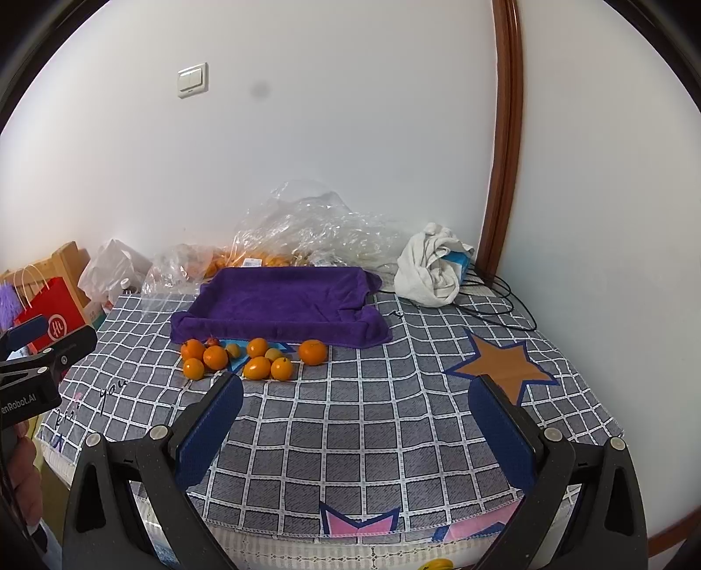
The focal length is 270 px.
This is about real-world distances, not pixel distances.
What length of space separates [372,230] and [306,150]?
263 millimetres

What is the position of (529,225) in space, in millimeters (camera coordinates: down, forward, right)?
(-180, 547, 428)

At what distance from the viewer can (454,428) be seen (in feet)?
0.942

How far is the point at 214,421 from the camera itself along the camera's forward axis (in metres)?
0.077

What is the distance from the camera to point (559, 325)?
453 millimetres

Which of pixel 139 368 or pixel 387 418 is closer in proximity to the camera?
pixel 387 418

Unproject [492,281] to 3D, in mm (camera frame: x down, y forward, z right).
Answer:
(-46, 661, 369)

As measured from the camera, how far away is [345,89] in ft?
1.641

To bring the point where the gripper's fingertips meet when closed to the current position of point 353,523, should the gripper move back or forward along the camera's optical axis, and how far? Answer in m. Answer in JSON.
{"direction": "forward", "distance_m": 0.073}

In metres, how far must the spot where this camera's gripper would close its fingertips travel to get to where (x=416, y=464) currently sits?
0.203

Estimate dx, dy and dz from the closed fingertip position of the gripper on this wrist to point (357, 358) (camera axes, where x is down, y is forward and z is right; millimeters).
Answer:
(54, 279, 2)

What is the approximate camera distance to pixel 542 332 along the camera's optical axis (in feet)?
1.682

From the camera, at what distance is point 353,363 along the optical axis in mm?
394

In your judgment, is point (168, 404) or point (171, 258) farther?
point (171, 258)

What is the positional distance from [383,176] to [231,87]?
46.6 cm

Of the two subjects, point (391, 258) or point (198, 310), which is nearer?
point (198, 310)

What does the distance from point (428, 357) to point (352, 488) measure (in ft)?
0.758

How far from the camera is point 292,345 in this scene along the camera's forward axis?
0.428 meters

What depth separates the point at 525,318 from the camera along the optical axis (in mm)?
519

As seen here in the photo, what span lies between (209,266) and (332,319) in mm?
362

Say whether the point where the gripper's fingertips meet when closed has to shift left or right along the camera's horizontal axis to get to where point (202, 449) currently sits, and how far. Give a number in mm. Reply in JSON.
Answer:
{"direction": "left", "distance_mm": 50}

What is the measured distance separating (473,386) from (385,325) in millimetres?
349

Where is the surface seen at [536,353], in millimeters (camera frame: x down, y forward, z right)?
(100, 402, 328)

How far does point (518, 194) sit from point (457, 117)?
25.4 cm

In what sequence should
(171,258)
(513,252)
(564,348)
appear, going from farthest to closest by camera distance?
(513,252) > (171,258) > (564,348)

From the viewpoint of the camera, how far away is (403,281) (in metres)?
0.536

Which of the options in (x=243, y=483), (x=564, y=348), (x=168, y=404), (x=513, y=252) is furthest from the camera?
(x=513, y=252)
